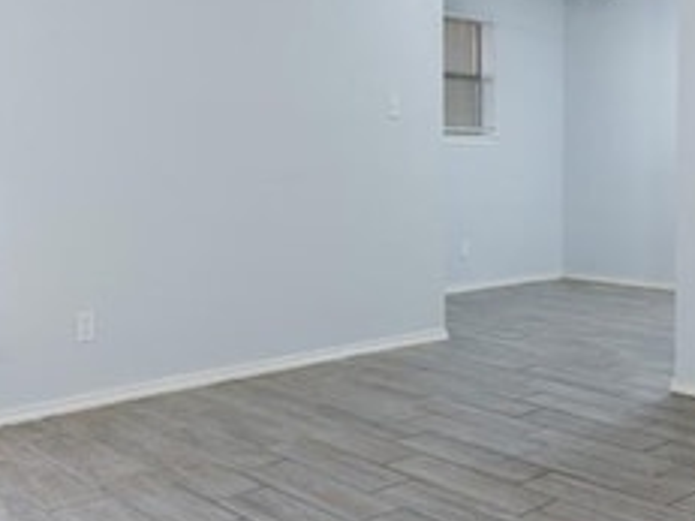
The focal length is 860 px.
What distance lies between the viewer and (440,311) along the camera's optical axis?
511 centimetres

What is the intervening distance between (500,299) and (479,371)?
232cm

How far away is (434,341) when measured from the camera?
5.00 meters

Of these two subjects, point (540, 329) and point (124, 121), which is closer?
point (124, 121)

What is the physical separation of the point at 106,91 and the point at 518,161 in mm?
4371

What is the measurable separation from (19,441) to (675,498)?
7.57ft

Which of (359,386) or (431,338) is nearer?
(359,386)

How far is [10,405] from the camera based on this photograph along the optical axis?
11.6 feet

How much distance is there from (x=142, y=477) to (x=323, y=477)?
588 millimetres

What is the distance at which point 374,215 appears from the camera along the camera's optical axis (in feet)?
15.5

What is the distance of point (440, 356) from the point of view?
15.2 feet

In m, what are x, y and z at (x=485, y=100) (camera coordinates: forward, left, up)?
(7.08, -1.18, 1.35)

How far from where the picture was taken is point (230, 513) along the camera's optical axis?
2622 mm

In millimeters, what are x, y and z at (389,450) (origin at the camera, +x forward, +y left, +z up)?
(3141, -162, -667)

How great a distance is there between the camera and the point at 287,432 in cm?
338

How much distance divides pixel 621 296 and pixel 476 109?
6.28ft

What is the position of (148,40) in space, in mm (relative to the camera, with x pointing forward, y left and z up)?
(3793, 861, 974)

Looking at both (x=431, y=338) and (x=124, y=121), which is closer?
(x=124, y=121)

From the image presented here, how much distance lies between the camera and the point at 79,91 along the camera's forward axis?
3618 mm

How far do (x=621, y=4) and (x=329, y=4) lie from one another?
372 cm

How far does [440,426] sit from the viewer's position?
341cm
